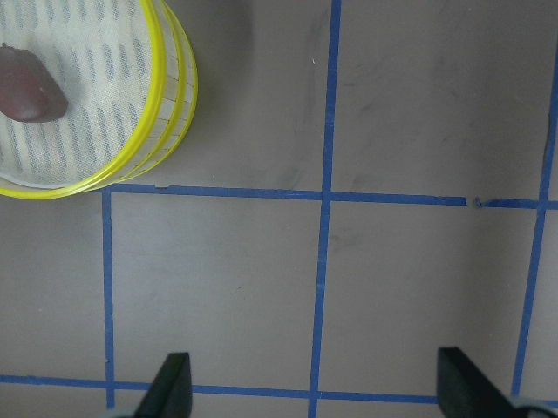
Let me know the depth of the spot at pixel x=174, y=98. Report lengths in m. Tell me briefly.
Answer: Around 0.348m.
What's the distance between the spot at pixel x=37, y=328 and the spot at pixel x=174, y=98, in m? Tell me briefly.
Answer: Straight line: 0.334m.
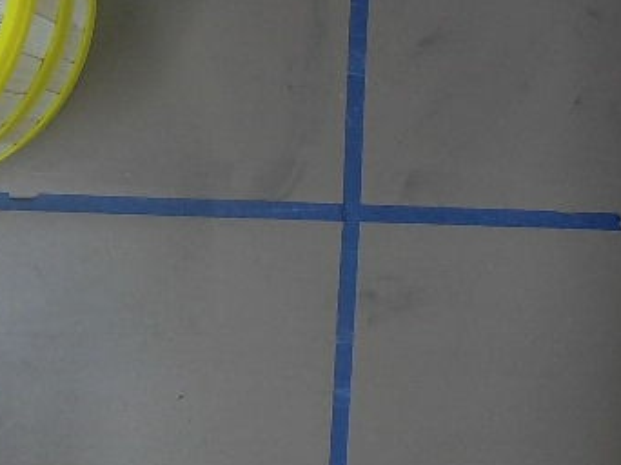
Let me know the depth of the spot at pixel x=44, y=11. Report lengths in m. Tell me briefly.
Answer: Around 0.354m.
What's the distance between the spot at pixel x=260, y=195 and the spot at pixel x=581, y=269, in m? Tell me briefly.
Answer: Straight line: 0.188m.
